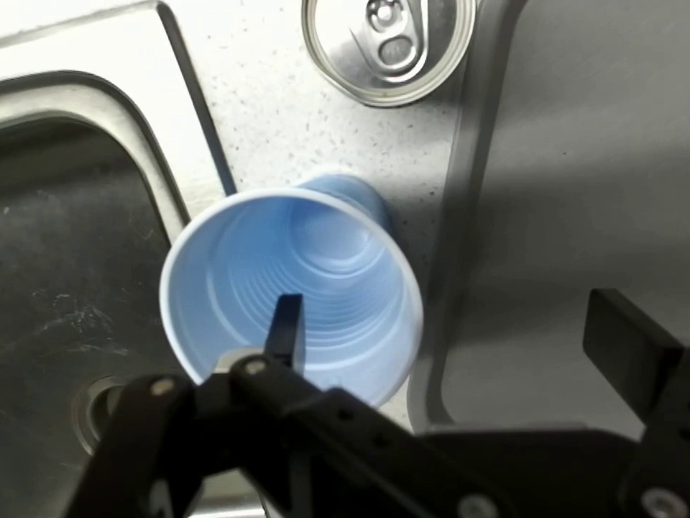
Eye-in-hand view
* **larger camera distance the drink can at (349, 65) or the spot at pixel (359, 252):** the spot at pixel (359, 252)
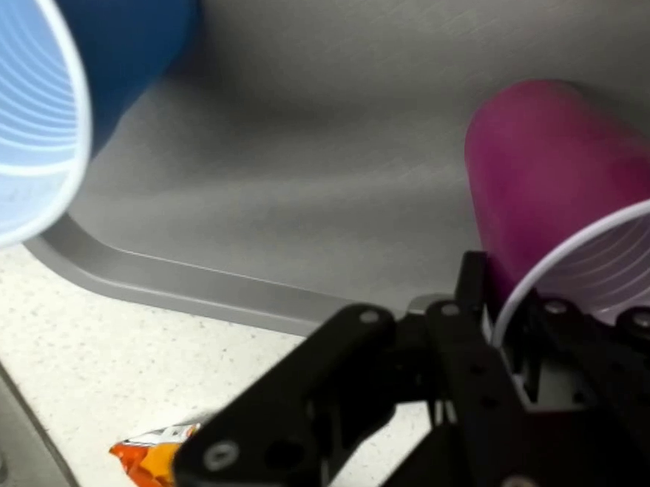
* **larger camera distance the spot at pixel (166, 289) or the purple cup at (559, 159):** the spot at pixel (166, 289)
